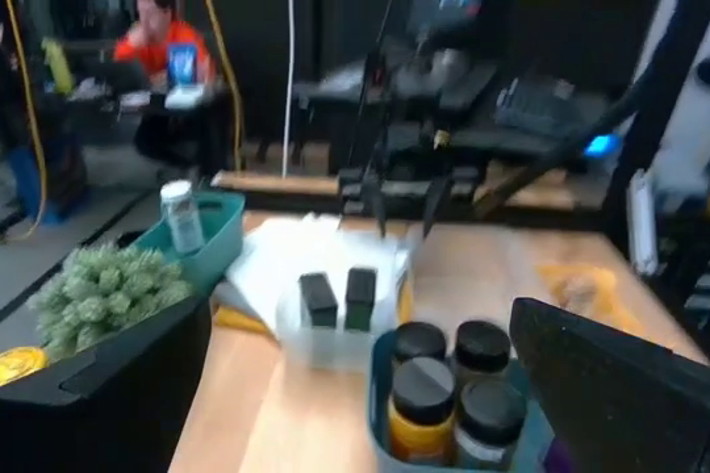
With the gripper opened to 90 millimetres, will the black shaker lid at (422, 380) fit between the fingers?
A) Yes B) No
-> A) Yes
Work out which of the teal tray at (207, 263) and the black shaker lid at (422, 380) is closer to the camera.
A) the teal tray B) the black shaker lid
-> B) the black shaker lid
